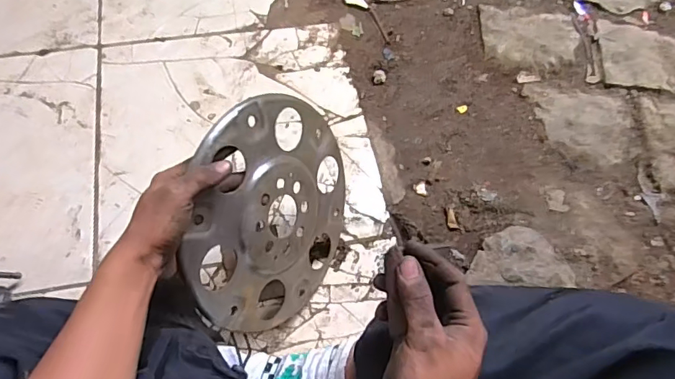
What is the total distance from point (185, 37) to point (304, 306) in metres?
0.50

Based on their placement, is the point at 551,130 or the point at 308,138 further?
the point at 551,130

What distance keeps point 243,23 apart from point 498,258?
0.57 meters

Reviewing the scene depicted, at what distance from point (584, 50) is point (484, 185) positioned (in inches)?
12.65

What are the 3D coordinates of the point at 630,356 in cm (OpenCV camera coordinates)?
(20.4, 11.7, 34.1)

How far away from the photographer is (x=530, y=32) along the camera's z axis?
840 millimetres

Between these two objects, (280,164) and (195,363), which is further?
(280,164)

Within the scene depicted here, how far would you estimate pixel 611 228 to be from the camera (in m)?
0.69

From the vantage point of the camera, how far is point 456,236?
68.8 centimetres

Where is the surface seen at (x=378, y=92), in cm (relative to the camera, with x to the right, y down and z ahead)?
(6.6, -15.6, 78.7)

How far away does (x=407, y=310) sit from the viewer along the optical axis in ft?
1.19

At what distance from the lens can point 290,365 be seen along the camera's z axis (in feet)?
1.62

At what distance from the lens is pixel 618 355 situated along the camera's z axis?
0.34 meters

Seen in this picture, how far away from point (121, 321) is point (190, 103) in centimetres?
45.5

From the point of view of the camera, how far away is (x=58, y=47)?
808mm

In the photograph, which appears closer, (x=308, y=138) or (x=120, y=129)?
(x=308, y=138)

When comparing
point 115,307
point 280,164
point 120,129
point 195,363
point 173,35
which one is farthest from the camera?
point 173,35

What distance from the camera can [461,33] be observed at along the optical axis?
2.800 ft

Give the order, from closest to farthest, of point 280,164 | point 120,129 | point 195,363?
point 195,363 → point 280,164 → point 120,129

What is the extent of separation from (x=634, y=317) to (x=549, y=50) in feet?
1.93

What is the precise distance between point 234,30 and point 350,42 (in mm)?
198

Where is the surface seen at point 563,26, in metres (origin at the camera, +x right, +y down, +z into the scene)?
(0.389, -0.281, 0.850)

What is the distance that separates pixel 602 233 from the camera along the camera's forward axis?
0.68 meters
